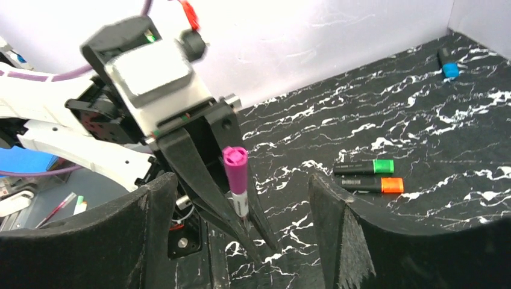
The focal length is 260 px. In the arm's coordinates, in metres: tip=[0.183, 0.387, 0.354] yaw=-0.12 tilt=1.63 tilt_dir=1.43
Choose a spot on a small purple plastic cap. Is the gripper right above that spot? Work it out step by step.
Small purple plastic cap: at (235, 153)
Going straight down, the gripper lands at: (242, 178)
Offset right in the picture ≈ 0.003 m
Offset up in the picture ≈ 0.000 m
Picture right, in the arm's axes = (cos(yaw), sin(yaw)) = (cos(-0.12), sin(-0.12)) = (0.993, -0.120)
Picture up, in the arm's axes = (-sin(yaw), cos(yaw)) = (0.120, 0.993)
Move = offset right * picture right + offset up * picture up = 0.003 * (0.993, -0.120) + 0.000 * (0.120, 0.993) = (0.003, 0.000) m
Goal = tip + move = (0.183, 0.387) + (0.003, 0.000) = (0.186, 0.387) m
Length of the move = sqrt(0.003^2 + 0.000^2) = 0.003 m
Lined up (within 0.02 m)? 0.003 < 0.02, so yes
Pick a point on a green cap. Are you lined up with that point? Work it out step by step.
Green cap: at (382, 165)
Going straight down, the gripper lands at: (242, 178)
Offset right in the picture ≈ 0.167 m
Offset up in the picture ≈ 0.214 m
Picture right, in the arm's axes = (cos(yaw), sin(yaw)) = (cos(-0.12), sin(-0.12)) = (0.993, -0.120)
Picture up, in the arm's axes = (-sin(yaw), cos(yaw)) = (0.120, 0.993)
Move = offset right * picture right + offset up * picture up = 0.167 * (0.993, -0.120) + 0.214 * (0.120, 0.993) = (0.192, 0.192) m
Goal = tip + move = (0.183, 0.387) + (0.192, 0.192) = (0.375, 0.579) m
Length of the move = sqrt(0.192^2 + 0.192^2) = 0.272 m
Lined up (within 0.02 m)? 0.272 >= 0.02, so no
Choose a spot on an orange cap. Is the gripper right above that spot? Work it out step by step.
Orange cap: at (393, 186)
Going straight down, the gripper lands at: (242, 178)
Offset right in the picture ≈ 0.169 m
Offset up in the picture ≈ 0.167 m, after correcting for the viewing angle (in raw pixels, the point is below the landing spot)
Picture right, in the arm's axes = (cos(yaw), sin(yaw)) = (cos(-0.12), sin(-0.12)) = (0.993, -0.120)
Picture up, in the arm's axes = (-sin(yaw), cos(yaw)) = (0.120, 0.993)
Move = offset right * picture right + offset up * picture up = 0.169 * (0.993, -0.120) + 0.167 * (0.120, 0.993) = (0.188, 0.146) m
Goal = tip + move = (0.183, 0.387) + (0.188, 0.146) = (0.371, 0.533) m
Length of the move = sqrt(0.188^2 + 0.146^2) = 0.238 m
Lined up (within 0.02 m)? 0.238 >= 0.02, so no
